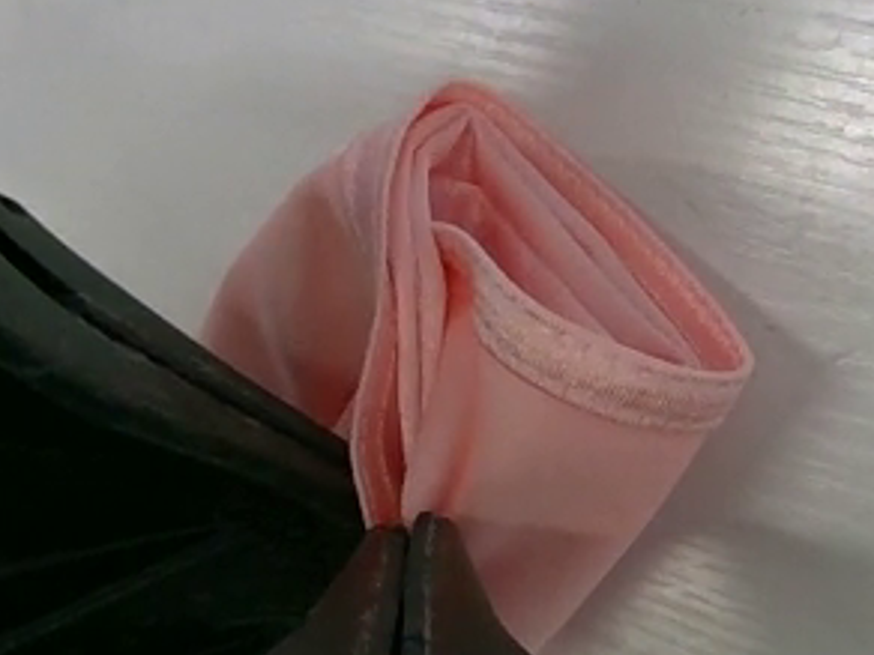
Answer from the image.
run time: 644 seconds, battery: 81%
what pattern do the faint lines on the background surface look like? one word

woodgrain

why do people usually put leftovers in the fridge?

the cold slows down bacteria so the food stays safe to eat for longer.

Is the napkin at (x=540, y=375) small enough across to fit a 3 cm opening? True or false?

False.

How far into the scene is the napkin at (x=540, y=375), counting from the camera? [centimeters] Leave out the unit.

14.2

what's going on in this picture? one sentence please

a dark gripper is pinching a folded pink piece of cloth over a pale surface with a wood-grain look.

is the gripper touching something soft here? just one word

yes

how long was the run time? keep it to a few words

644 seconds

